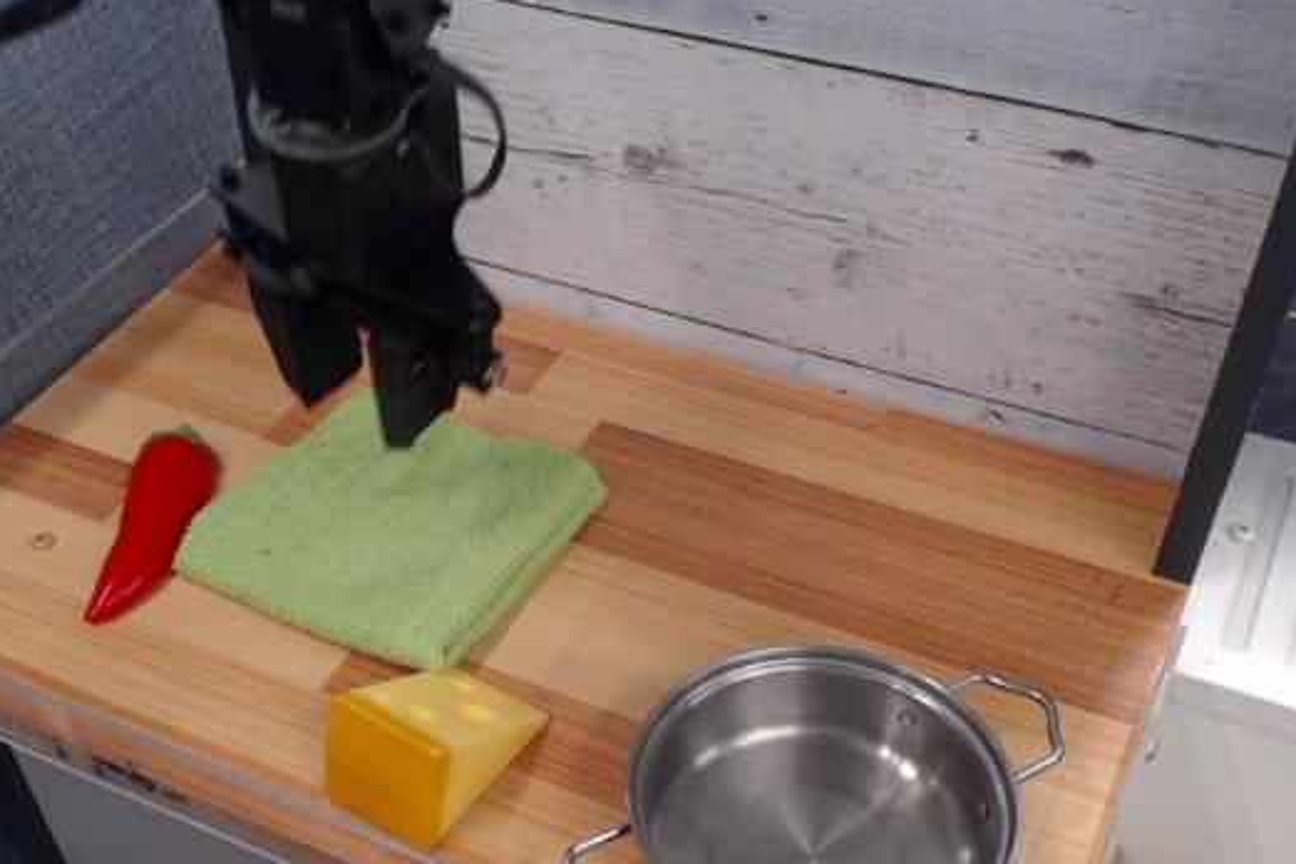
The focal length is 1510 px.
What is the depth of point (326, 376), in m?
0.474
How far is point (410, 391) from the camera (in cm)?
42.8
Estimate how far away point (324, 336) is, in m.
0.462
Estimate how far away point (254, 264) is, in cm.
43.7
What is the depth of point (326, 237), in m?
0.406
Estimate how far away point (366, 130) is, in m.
0.377
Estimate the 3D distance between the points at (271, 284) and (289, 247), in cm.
1.8
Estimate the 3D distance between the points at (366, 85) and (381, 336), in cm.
7.4
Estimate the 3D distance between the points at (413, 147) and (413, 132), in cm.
0.4
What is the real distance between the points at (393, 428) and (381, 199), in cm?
7.4
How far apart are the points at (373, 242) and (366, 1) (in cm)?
6.6
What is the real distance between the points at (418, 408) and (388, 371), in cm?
1.5
